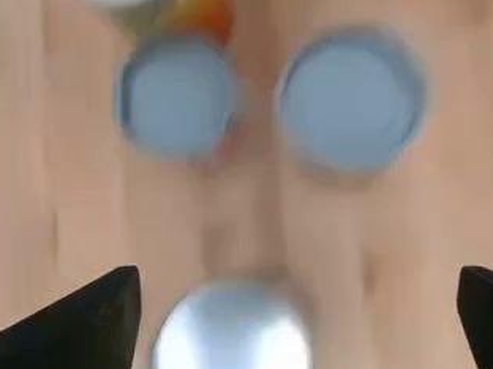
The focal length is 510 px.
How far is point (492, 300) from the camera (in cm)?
9.3
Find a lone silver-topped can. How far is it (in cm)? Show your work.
Pixel: (229, 360)
Endpoints: (150, 365), (310, 365)
Size in the image = 310 - 150 = 160 px
Physical size: about 6.4 cm
Distance from the camera = focal length * physical size / size in the image = 510 * 6.4 / 160 = 20.4 cm
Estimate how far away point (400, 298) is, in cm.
28.4
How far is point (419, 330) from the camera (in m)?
0.282
